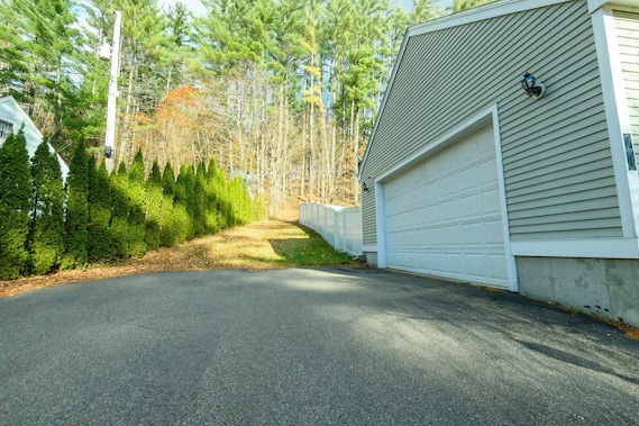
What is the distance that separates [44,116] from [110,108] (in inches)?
482

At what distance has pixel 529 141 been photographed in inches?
145

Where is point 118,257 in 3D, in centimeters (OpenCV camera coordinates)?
(-495, 109, 725)

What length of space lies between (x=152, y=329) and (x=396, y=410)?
224 centimetres

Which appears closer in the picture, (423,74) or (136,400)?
(136,400)

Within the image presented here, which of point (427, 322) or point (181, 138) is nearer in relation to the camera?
point (427, 322)

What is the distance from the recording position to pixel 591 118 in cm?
303

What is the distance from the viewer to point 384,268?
25.6 ft

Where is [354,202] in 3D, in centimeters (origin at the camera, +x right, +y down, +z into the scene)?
(272, -83, 2337)

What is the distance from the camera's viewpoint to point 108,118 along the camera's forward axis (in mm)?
9095

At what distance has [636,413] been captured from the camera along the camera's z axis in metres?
1.57

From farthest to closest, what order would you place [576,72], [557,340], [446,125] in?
[446,125] → [576,72] → [557,340]

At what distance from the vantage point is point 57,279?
526cm

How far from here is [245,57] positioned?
59.3 feet

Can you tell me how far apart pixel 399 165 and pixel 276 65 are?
1563 cm

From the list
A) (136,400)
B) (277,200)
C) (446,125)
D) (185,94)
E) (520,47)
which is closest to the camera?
(136,400)

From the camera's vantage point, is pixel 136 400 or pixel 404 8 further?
pixel 404 8

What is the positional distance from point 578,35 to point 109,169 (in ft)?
34.4

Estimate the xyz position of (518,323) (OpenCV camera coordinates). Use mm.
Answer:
(1887, 1041, 2892)

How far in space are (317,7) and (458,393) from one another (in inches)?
957

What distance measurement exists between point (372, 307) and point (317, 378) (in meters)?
1.70

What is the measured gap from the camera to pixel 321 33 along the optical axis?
20334 mm

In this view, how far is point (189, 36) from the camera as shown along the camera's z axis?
65.4 ft
